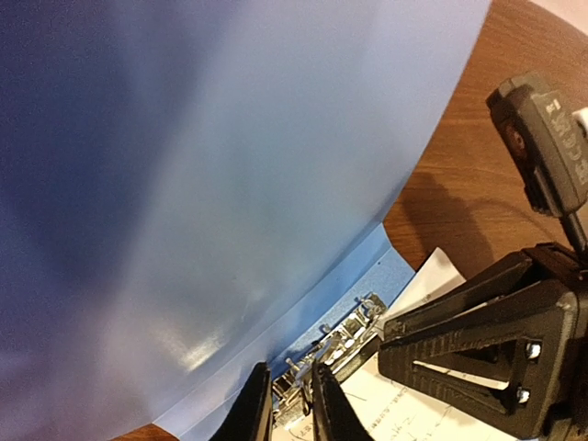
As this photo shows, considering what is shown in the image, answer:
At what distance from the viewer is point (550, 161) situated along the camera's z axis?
80 mm

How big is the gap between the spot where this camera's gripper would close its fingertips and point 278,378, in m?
0.06

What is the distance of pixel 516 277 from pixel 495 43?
0.876 feet

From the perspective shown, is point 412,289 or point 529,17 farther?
point 529,17

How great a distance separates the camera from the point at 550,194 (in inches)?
3.32

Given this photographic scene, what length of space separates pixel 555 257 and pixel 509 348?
48 millimetres

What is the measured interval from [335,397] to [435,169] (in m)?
0.16

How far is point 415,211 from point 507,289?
0.249 ft

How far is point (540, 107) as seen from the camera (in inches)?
3.05

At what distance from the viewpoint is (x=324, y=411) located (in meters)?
0.07

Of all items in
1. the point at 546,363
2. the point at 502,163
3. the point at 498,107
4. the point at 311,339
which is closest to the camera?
the point at 546,363

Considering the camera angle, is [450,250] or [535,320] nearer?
[535,320]

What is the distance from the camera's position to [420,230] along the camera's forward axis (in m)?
0.18

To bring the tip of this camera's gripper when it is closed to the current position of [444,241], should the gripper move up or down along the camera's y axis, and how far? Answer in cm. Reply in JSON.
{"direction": "up", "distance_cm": 3.7}

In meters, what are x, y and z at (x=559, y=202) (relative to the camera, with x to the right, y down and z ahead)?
(0.093, -0.004, 0.081)

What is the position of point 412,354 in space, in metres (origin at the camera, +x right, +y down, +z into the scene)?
(0.049, 0.056, 0.111)

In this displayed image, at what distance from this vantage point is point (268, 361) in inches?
5.81

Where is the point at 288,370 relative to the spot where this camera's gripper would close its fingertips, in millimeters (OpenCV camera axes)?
(-2, 27, 54)

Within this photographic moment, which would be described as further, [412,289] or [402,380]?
[412,289]

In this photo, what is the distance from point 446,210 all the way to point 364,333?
3.66 inches

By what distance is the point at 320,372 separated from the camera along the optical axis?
0.08 meters

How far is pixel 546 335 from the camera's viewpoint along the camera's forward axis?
0.253 ft

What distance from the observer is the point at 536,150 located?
3.31 inches

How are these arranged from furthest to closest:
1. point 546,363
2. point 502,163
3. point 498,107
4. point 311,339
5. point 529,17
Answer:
point 529,17
point 502,163
point 311,339
point 498,107
point 546,363

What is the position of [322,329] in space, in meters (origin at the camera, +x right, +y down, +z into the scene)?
(0.016, 0.060, 0.156)
